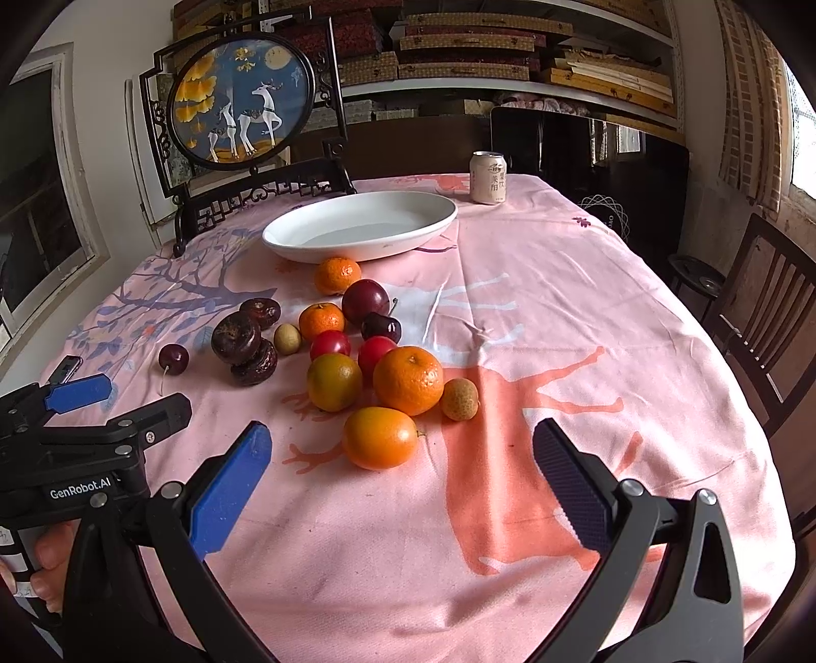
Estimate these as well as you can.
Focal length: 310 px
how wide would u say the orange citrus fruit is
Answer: About 39mm.
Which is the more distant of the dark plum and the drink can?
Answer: The drink can.
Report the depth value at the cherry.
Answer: About 229mm.
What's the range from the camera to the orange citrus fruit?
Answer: About 150mm.
